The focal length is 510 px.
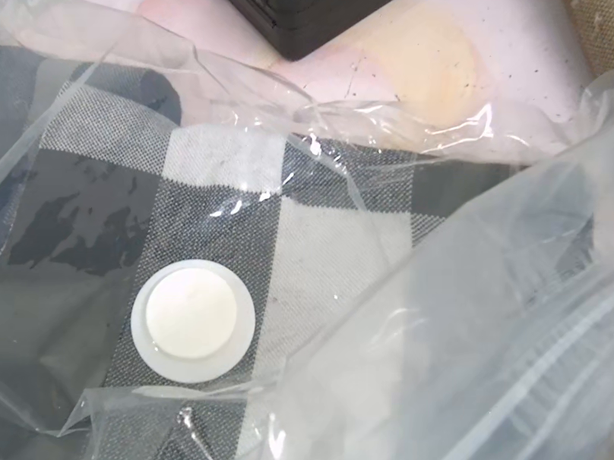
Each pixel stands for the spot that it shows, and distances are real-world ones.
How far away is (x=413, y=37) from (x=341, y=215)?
15.4 centimetres

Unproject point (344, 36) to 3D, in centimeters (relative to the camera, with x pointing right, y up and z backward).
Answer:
(2.3, 12.8, -38.8)

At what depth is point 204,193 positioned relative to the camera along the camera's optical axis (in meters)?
0.297

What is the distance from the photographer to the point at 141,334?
0.245 m

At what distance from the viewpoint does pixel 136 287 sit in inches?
10.34

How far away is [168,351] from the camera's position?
0.788 ft

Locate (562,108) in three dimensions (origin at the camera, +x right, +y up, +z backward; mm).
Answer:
(150, 67, -347)

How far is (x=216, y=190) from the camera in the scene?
299 mm

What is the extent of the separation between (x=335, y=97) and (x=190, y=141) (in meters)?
0.108

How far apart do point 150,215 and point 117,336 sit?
70mm

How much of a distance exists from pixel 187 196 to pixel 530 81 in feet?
0.745

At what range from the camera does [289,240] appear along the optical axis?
28.5 centimetres

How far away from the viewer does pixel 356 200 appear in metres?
0.303

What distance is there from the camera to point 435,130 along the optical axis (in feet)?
1.122

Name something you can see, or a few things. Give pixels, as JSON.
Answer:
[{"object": "vacuum bag", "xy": [491, 337]}]
